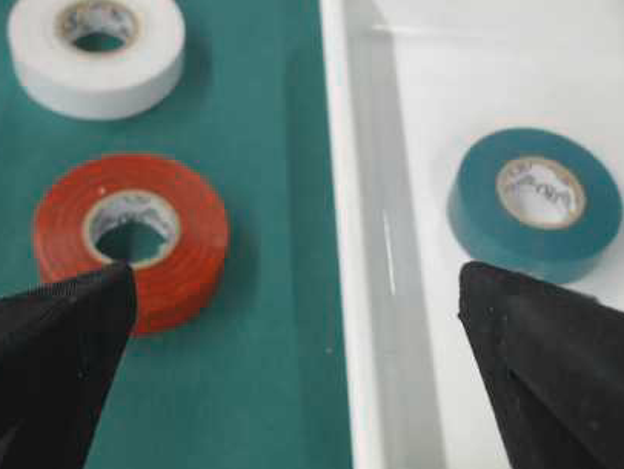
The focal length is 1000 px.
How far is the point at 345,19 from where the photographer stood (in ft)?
1.43

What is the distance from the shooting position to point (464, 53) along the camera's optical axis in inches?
18.97

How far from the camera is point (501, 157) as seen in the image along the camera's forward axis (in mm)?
415

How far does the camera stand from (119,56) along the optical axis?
0.42 meters

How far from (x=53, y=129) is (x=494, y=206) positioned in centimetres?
18.6

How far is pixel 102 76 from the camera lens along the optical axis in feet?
1.37

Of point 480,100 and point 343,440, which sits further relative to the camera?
point 480,100

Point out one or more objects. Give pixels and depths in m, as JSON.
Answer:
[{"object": "case", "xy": [354, 172], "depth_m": 0.377}, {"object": "tape", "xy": [484, 226], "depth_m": 0.395}]

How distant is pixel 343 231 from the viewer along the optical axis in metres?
0.36

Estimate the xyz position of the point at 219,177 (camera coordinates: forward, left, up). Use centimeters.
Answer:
(41.9, 3.9, 2.4)

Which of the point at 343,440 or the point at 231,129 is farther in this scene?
the point at 231,129

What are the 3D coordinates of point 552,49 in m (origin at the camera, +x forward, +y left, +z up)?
(0.490, -0.118, 0.091)

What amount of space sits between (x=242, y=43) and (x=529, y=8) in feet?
0.46

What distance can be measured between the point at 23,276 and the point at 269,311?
3.71 inches

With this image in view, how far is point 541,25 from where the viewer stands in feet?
1.60

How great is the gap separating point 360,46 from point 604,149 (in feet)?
0.40

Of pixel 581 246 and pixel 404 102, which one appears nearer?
pixel 581 246

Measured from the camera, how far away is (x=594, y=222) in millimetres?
400
